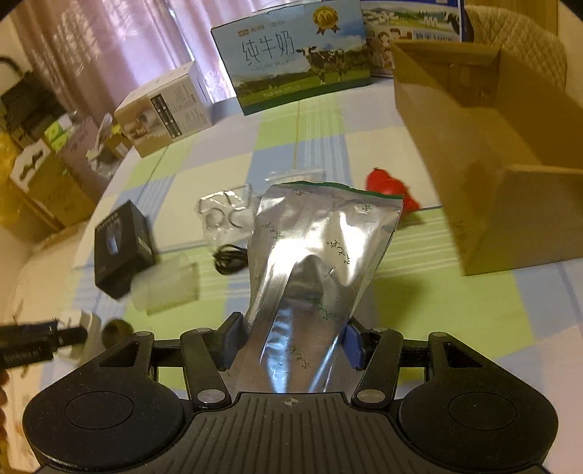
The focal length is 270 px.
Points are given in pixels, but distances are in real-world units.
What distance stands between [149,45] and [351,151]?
142.2 cm

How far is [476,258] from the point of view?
0.640ft

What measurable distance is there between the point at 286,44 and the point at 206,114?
214 millimetres

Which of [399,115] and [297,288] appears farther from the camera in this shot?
[399,115]

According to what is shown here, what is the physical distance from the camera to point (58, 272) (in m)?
0.862

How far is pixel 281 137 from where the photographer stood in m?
0.419

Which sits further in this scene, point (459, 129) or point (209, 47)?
point (209, 47)

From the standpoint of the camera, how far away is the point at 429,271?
23.4 centimetres

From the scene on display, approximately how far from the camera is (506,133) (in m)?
0.309

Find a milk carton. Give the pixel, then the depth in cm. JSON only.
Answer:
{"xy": [295, 55], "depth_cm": 40.7}

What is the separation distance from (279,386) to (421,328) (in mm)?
144

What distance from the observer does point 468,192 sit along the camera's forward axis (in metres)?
0.187

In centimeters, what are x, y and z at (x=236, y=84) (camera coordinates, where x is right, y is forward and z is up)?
(-10.3, 44.0, 32.0)

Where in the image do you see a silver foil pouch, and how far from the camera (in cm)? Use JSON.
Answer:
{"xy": [321, 248], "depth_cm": 12.3}

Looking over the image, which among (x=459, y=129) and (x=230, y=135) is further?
(x=230, y=135)

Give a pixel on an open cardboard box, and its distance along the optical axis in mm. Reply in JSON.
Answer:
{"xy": [492, 153], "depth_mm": 133}

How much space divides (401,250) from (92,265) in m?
0.453

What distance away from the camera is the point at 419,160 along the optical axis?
1.049ft

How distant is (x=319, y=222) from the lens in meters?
0.125

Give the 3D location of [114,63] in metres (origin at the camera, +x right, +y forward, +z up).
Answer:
(-0.996, 1.016, 1.070)
